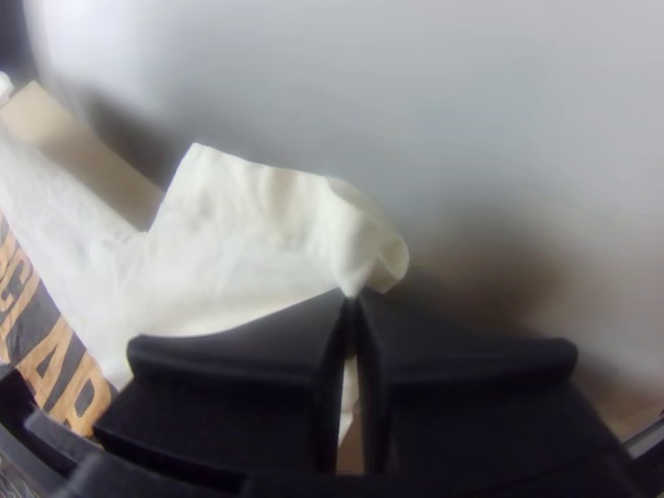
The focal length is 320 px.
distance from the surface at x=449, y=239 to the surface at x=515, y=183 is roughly 0.094 m
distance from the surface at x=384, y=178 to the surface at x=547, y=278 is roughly 0.194 m
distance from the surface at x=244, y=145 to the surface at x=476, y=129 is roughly 0.253 m
